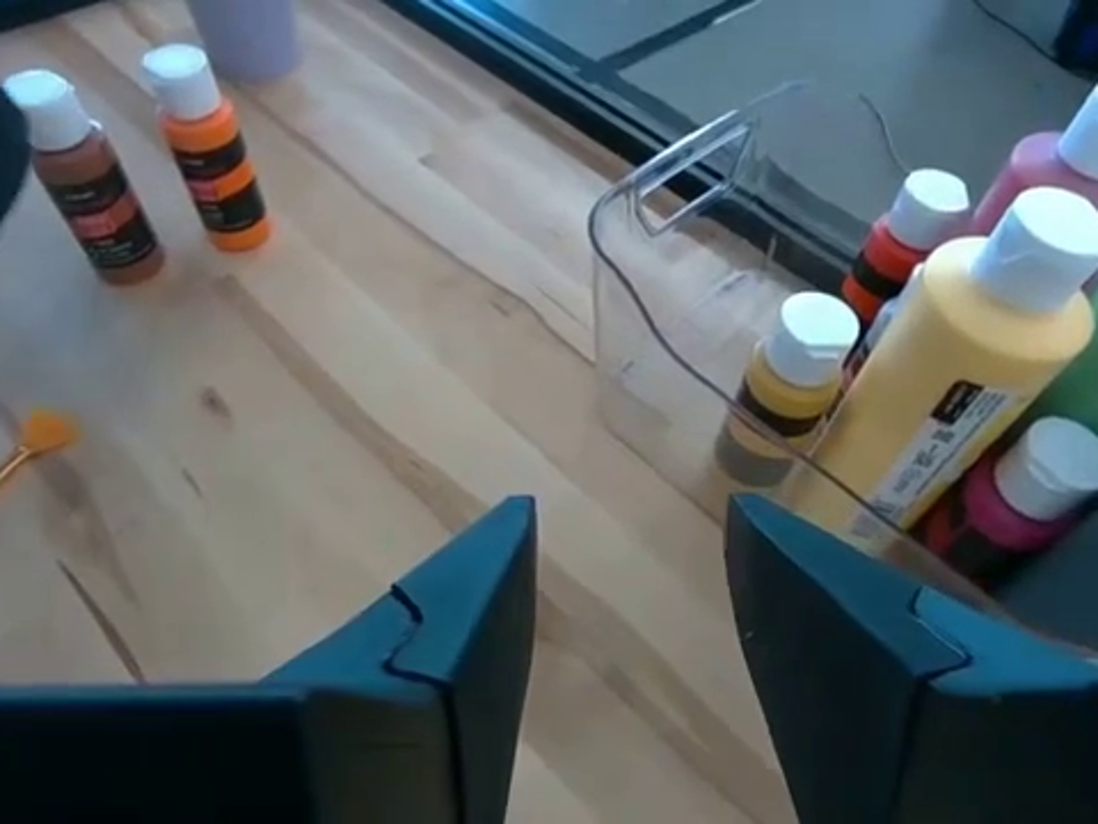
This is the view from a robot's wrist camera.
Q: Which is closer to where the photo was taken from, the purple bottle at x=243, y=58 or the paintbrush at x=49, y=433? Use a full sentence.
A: Checking the purple bottle at x=243, y=58 against the paintbrush at x=49, y=433, the one with less depth is the paintbrush.
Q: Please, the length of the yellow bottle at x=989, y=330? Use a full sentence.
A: Along its longest axis, the yellow bottle at x=989, y=330 measures 4.6 in.
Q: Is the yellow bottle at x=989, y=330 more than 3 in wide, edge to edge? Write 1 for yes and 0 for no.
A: 0
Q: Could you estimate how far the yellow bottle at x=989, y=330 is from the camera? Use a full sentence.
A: The yellow bottle at x=989, y=330 has a depth from the camera of 8.1 in.
